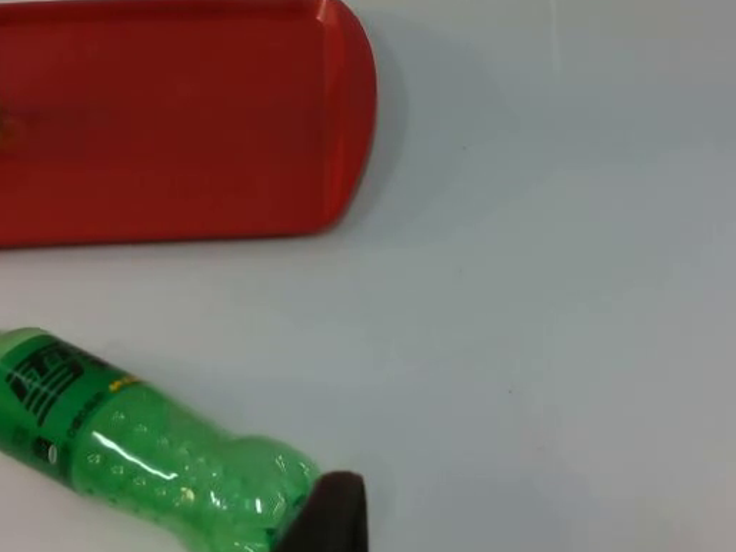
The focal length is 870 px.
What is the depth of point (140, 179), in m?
0.571
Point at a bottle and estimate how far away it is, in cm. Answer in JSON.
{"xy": [36, 396], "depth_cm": 39.6}
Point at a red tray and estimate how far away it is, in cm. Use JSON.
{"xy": [210, 116], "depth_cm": 61.3}
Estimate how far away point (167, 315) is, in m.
0.500
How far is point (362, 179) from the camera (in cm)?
57.0
